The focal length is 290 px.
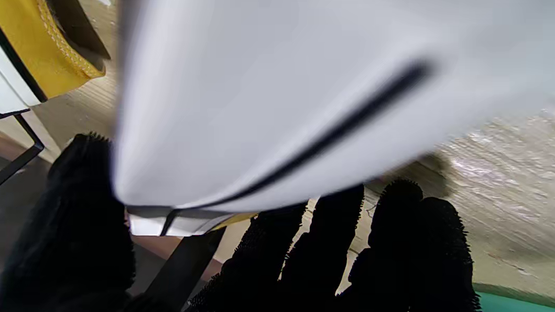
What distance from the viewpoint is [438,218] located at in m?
0.096

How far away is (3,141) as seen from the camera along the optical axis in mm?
429

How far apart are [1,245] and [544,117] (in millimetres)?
513

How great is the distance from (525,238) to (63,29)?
0.242 meters

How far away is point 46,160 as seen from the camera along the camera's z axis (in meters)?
0.401

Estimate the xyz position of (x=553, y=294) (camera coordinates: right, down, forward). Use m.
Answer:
(0.131, 0.066, 0.137)

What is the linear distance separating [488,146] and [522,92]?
0.022 metres

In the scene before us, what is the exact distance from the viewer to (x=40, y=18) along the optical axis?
117mm

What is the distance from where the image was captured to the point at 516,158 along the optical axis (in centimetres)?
9.6

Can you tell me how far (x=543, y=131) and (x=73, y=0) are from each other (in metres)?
0.192

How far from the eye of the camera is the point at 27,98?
0.422 feet

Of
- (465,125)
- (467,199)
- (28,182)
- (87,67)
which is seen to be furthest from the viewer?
(28,182)

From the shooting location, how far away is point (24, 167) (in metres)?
0.386

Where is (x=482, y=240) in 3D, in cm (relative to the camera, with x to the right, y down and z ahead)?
(9.3, 3.8, 13.2)

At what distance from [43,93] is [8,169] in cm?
35.1

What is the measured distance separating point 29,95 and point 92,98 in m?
0.070

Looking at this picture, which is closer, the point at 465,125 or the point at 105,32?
the point at 465,125

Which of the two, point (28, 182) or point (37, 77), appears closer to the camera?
point (37, 77)

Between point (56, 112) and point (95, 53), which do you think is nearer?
point (95, 53)

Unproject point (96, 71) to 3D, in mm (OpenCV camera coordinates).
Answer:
(-98, -46, 151)

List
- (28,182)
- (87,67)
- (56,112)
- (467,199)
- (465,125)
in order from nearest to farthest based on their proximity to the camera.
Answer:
1. (465,125)
2. (467,199)
3. (87,67)
4. (56,112)
5. (28,182)

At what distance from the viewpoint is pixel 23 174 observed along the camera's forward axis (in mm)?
386

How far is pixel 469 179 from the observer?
11.0 centimetres
